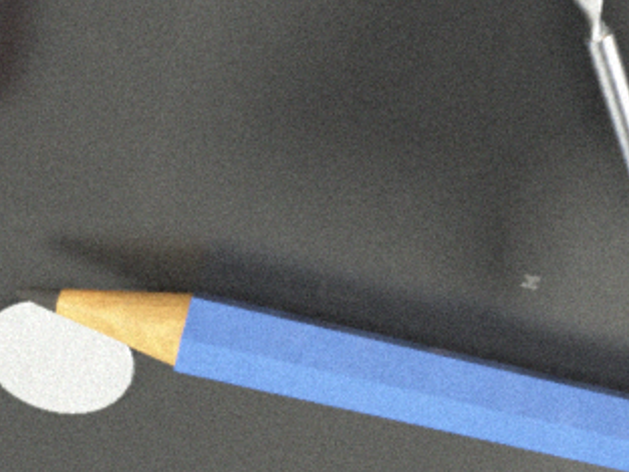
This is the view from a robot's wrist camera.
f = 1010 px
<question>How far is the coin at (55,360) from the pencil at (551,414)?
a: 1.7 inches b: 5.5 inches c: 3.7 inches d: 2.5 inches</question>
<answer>d</answer>
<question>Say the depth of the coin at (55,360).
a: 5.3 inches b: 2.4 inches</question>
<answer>a</answer>
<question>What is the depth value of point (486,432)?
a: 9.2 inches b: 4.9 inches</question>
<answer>b</answer>
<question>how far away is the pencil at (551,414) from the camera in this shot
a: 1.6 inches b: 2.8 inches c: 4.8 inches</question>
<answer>c</answer>
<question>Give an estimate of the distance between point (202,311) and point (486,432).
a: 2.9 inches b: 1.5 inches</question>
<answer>b</answer>
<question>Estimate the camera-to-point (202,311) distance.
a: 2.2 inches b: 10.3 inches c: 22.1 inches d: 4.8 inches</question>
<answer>d</answer>
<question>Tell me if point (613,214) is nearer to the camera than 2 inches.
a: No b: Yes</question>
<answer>a</answer>
